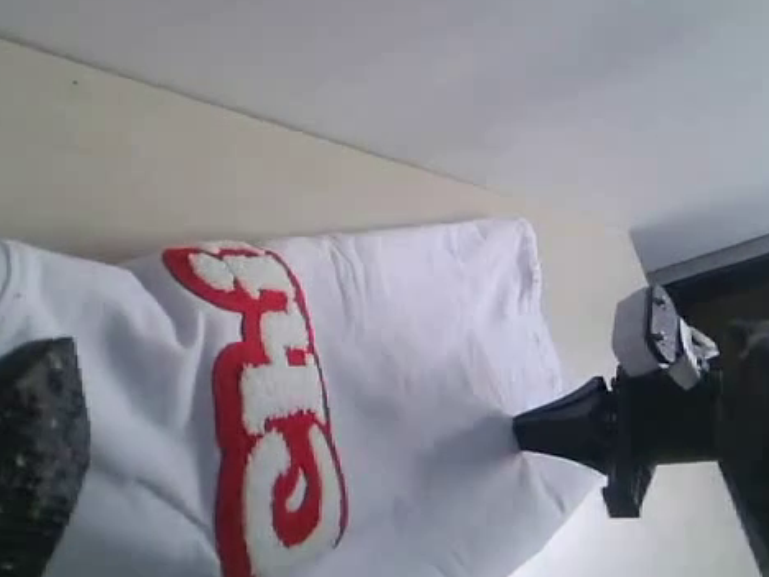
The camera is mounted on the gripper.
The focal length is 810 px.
[request] Can you tell me the distance from the gripper's fingers to the red logo at (x=280, y=373)?
a: 61.7cm b: 29.9cm
[reply] b
